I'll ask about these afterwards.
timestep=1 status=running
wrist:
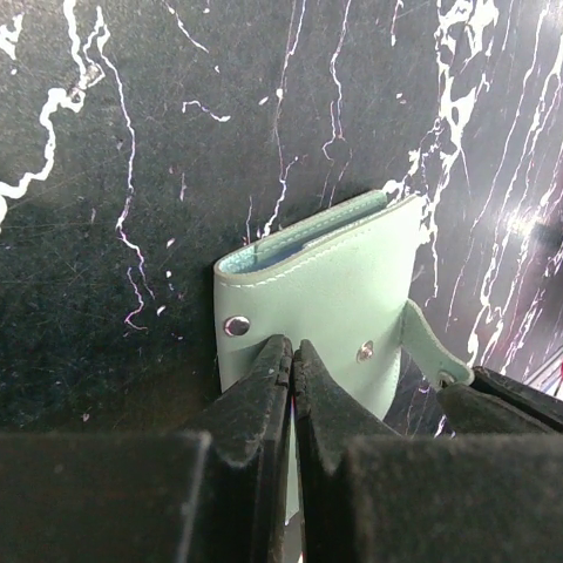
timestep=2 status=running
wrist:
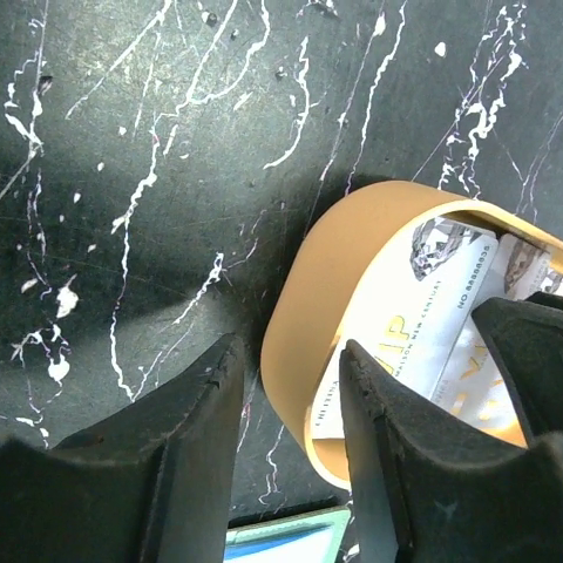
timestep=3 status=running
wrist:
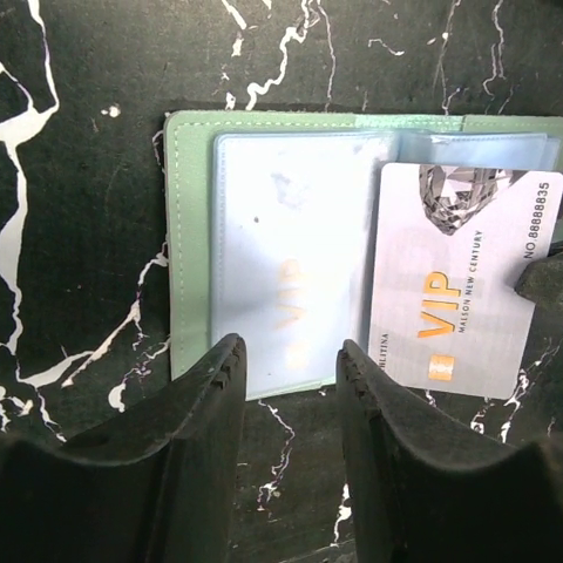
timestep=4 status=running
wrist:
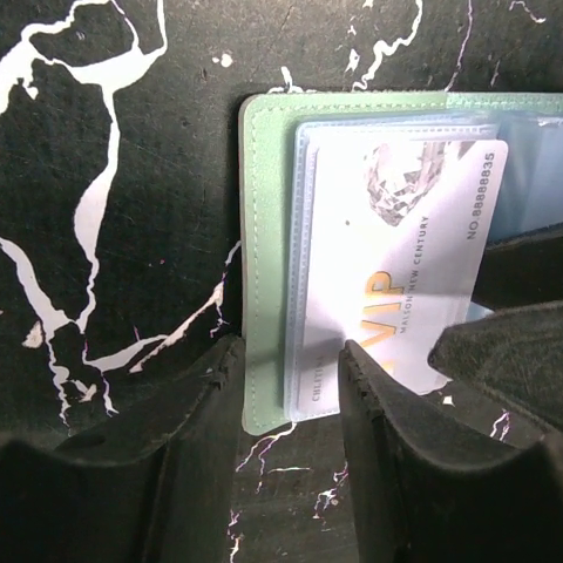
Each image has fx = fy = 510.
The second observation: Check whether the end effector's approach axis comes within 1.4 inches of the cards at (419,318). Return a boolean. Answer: False
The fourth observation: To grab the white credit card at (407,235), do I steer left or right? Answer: The white credit card at (407,235)? right.
